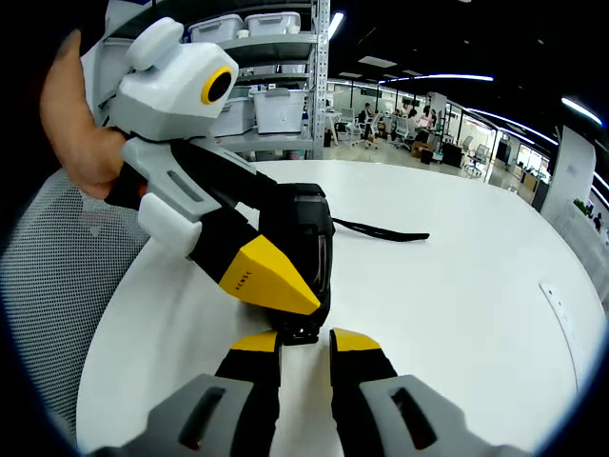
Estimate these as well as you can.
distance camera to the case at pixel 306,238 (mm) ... 106
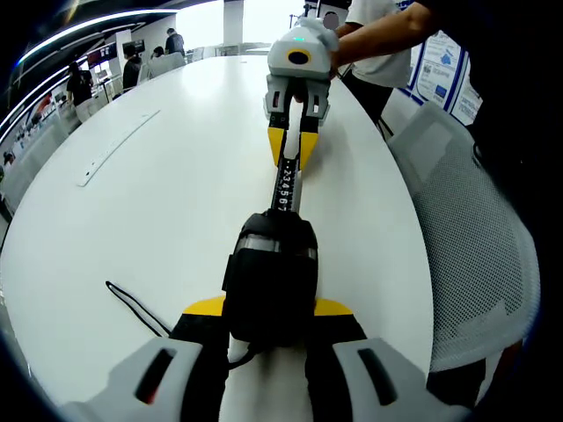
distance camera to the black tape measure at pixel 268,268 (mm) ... 78
